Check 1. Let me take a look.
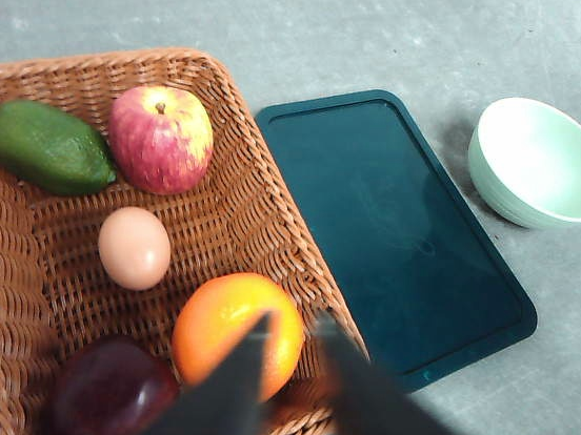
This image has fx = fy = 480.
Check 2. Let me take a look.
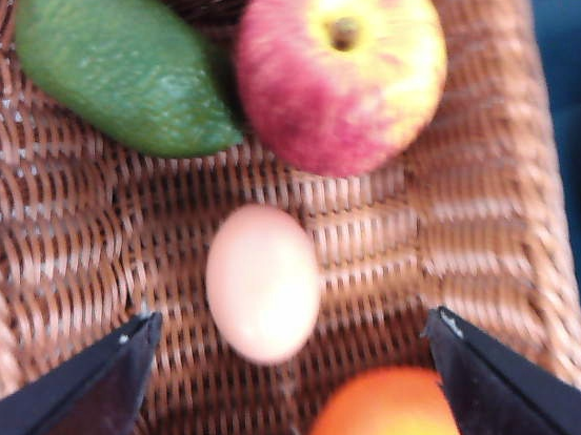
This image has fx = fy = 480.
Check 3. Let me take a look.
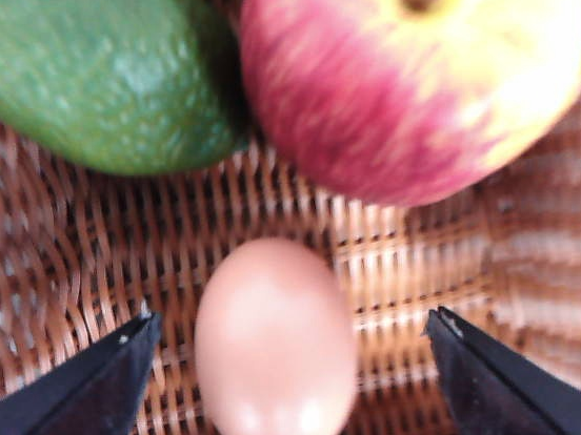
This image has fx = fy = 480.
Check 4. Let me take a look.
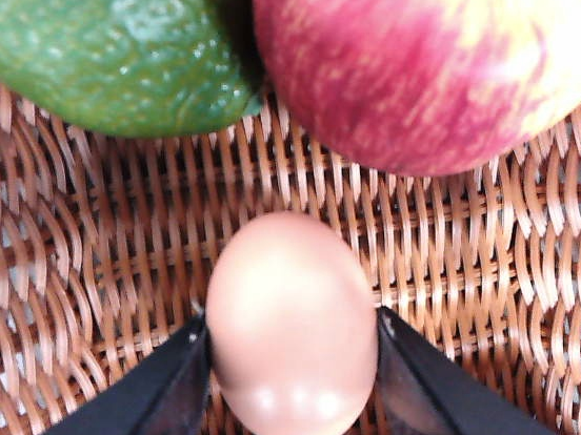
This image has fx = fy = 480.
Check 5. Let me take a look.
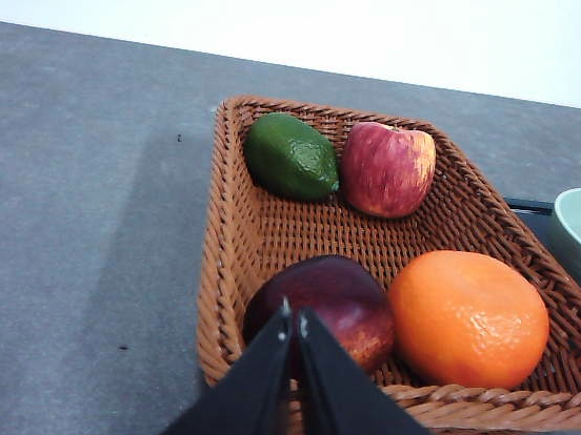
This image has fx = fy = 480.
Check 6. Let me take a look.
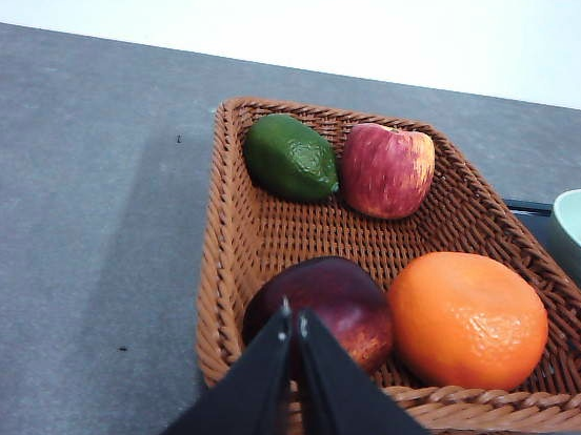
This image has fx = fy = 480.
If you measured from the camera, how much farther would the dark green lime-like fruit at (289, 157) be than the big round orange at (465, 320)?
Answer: 13.3 cm
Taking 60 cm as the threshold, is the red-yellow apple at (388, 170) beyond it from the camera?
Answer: no
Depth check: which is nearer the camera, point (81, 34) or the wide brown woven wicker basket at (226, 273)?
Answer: the wide brown woven wicker basket at (226, 273)
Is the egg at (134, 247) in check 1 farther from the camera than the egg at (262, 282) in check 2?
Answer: yes
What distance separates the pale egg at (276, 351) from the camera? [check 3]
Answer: 11.6 cm
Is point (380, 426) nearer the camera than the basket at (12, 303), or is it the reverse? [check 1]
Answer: point (380, 426)
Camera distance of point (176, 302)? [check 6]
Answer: 28.3 cm
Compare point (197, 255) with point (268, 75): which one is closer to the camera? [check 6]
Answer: point (197, 255)
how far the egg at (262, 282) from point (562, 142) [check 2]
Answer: 15.8 cm
